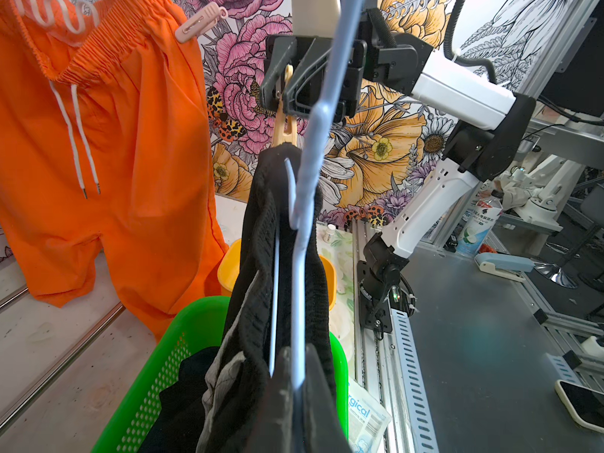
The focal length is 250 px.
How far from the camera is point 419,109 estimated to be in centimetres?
69.2

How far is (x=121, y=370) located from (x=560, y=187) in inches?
61.54

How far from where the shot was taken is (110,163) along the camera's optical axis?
397 millimetres

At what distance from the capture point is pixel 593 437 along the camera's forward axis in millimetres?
479

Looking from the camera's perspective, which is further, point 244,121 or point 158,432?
point 244,121

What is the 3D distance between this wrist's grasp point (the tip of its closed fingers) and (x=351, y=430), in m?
0.40

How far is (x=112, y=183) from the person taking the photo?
40.9 centimetres

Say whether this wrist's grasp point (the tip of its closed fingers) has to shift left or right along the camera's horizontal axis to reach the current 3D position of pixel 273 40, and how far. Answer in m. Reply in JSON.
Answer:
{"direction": "left", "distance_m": 0.026}

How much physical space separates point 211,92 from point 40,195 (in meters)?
0.51

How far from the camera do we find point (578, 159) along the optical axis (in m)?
0.83

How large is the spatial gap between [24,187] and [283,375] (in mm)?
547

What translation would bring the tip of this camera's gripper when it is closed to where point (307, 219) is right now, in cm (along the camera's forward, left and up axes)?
(0.4, -0.3, 5.1)

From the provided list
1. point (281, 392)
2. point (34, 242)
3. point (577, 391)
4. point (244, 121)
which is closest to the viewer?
point (281, 392)

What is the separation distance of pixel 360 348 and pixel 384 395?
3.25 inches

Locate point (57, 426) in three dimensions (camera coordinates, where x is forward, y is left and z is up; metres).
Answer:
(0.338, 0.324, -0.247)

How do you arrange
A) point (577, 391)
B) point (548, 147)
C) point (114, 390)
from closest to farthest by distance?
point (114, 390) < point (577, 391) < point (548, 147)

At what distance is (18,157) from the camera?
14.94 inches

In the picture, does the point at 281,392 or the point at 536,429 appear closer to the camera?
the point at 281,392

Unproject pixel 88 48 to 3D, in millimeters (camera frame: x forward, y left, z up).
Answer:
(283, 245, 192)

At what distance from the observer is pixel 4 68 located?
1.059ft

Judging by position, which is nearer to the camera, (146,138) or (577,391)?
(146,138)

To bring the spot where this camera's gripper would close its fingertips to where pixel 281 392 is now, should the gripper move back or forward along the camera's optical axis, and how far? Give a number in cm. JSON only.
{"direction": "back", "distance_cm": 2.6}

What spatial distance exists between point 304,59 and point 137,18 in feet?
0.71

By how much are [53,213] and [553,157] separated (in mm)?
1589

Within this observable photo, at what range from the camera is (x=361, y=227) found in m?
0.87

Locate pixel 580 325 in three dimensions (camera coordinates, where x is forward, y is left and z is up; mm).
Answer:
(689, -739, -246)

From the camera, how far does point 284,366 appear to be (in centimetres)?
8.0
